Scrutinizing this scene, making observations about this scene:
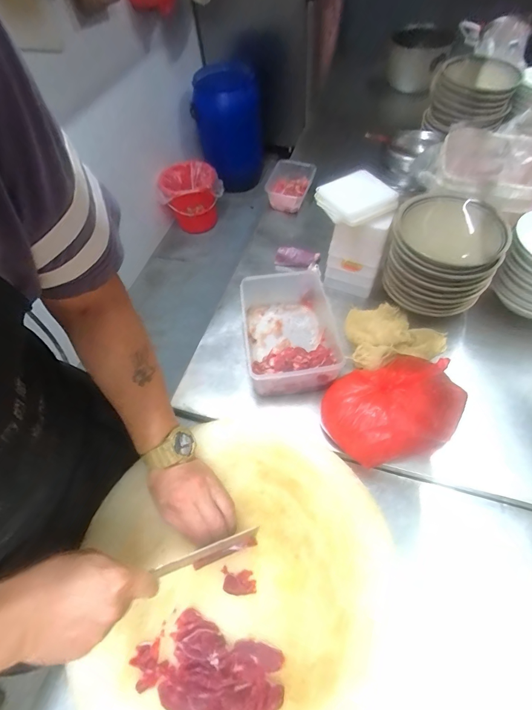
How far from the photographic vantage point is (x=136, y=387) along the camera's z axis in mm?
447

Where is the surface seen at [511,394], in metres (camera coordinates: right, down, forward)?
(0.445, 0.071, 0.623)

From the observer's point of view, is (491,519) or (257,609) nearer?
(257,609)

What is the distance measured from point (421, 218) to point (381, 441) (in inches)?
17.16

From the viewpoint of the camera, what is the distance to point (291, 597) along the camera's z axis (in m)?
0.44

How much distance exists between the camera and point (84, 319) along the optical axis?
39.3cm

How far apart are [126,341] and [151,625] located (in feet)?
1.19

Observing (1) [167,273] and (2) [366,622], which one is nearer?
(2) [366,622]

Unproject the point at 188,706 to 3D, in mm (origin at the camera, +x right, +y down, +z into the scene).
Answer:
(-84, 380, 372)

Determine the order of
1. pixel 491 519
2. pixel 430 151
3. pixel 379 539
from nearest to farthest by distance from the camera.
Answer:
pixel 379 539 → pixel 491 519 → pixel 430 151

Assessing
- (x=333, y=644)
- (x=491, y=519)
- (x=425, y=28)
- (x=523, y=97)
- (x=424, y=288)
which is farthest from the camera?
(x=425, y=28)

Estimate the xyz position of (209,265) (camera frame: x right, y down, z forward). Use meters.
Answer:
(-0.345, -0.549, 2.102)

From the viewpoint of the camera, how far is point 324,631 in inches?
16.35

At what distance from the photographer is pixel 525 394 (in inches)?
24.07

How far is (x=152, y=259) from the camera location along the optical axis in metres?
2.17

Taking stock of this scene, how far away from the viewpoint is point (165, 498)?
443 millimetres

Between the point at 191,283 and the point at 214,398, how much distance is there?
1.61 meters

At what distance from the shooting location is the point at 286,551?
468 millimetres

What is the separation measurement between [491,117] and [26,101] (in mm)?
1182

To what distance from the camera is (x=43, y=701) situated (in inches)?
17.50

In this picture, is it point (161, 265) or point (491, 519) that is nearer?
point (491, 519)

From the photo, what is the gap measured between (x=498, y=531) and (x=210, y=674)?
447 mm

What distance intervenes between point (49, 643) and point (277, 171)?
1110 mm
